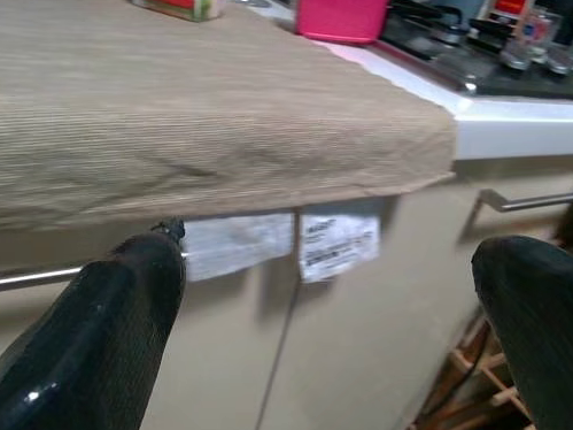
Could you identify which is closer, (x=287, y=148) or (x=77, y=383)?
(x=77, y=383)

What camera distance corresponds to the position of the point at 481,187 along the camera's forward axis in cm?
45.1

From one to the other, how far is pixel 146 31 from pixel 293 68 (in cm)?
11.8

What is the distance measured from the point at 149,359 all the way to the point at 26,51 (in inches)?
10.03

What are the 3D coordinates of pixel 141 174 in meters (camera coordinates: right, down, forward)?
(-0.073, -0.021, 0.236)

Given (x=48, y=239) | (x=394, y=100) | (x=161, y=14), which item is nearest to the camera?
(x=48, y=239)

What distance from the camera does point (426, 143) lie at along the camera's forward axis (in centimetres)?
32.9

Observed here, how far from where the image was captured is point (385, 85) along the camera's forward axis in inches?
14.99

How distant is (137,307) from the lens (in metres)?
0.07

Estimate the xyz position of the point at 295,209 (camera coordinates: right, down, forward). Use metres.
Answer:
(0.006, -0.003, 0.309)

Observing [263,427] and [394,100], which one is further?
[263,427]

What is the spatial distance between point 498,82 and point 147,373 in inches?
18.07

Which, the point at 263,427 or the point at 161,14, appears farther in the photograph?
the point at 263,427

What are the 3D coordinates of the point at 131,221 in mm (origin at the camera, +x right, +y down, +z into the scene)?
(-85, 3, 256)

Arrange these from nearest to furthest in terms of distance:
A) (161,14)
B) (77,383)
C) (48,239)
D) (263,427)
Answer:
1. (77,383)
2. (48,239)
3. (161,14)
4. (263,427)

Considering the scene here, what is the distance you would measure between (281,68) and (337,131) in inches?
3.83

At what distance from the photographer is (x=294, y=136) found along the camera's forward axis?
27.3 centimetres

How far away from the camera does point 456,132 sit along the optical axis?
342mm

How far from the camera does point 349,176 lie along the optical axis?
1.015 ft

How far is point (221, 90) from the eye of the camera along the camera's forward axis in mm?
280

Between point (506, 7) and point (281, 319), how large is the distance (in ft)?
2.30

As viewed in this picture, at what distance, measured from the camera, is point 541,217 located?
0.54m

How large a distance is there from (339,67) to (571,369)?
364 millimetres
